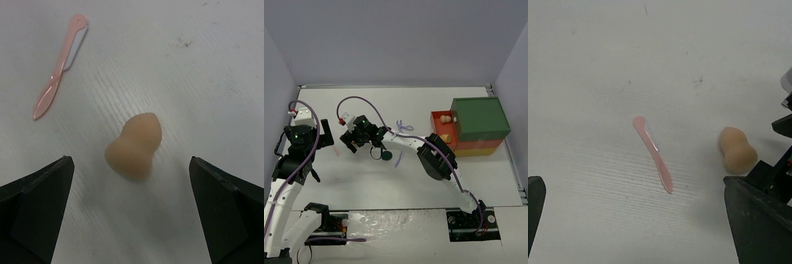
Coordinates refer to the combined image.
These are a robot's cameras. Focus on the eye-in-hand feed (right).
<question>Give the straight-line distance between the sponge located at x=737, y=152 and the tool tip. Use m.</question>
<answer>0.232 metres.</answer>
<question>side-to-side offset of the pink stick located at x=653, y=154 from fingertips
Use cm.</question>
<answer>1.4 centimetres to the right.</answer>
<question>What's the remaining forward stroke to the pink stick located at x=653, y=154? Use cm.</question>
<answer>15.7 centimetres.</answer>
